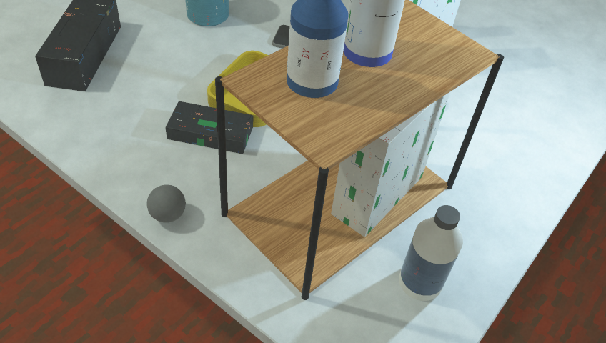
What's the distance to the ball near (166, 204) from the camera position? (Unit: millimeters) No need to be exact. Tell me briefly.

It's 883 millimeters away.

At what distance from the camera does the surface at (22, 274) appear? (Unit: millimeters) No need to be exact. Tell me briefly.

Looks like 1589 millimeters.

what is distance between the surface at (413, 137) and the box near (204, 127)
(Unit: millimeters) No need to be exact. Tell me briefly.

Estimated: 365 millimeters.

